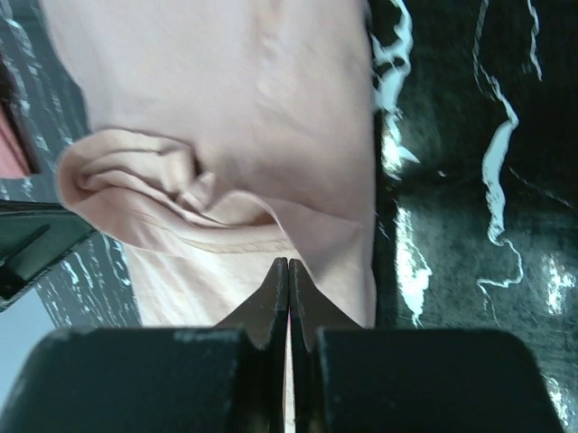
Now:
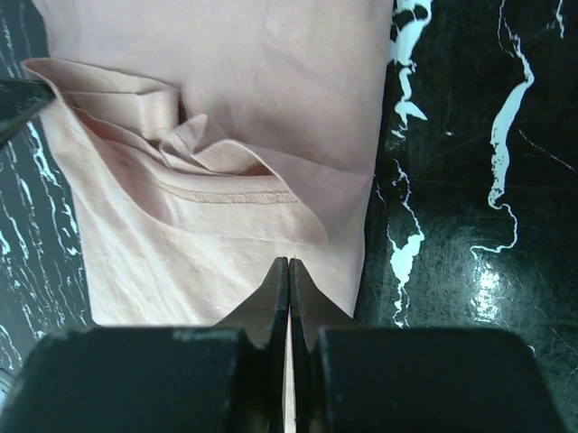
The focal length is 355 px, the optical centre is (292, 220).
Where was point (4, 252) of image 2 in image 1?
[74, 281]
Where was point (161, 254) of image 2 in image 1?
[194, 291]
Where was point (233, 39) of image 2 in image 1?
[232, 100]
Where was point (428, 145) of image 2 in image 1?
[423, 186]
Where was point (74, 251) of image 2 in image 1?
[128, 281]
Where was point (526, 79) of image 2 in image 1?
[510, 120]
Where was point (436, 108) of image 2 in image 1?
[426, 151]
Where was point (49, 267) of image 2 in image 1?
[109, 295]
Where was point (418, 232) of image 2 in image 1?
[425, 267]
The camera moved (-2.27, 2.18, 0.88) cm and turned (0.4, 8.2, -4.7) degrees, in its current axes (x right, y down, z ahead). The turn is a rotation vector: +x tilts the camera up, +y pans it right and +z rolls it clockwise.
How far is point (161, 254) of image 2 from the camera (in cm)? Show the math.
Match in image 1: (194, 291)
Lens distortion: small
With the camera's turn undone = (194, 291) rotated by (-0.4, -8.2, 4.7) degrees = (130, 287)
Disparity in y = 287 - 254 = 33 px
Pixels from centre = 287 - 220 = 67 px
Depth = (focal length · move down - pixels from centre · move ahead) / disparity = (355 · 2.18 - 67 · 0.88) / 33 = (773.9 - 58.96) / 33 = 714.94 / 33 = 21.7 cm
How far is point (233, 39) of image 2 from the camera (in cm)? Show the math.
Match in image 1: (232, 100)
Lens distortion: small
With the camera's turn undone = (232, 100) rotated by (-0.4, -8.2, 4.7) degrees = (189, 92)
Disparity in y = 92 - 39 = 53 px
Pixels from centre = 92 - 220 = -128 px
Depth = (focal length · move down - pixels from centre · move ahead) / disparity = (355 · 2.18 - (-128) · 0.88) / 53 = (773.9 - (-112.64)) / 53 = 886.54 / 53 = 16.7 cm
